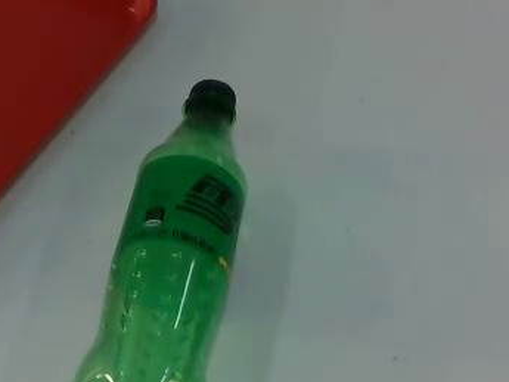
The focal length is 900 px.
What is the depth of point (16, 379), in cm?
45.9
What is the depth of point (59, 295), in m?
0.492
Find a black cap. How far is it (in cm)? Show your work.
Pixel: (211, 95)
Endpoints: (189, 94), (234, 103)
Size in pixels = √((234 − 189)² + (103 − 94)²) = 46 px
Physical size ≈ 2.7 cm
Depth = focal length × physical size ÷ size in pixels = 900 × 2.7 ÷ 46 = 52.8 cm
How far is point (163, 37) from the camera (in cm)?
63.6
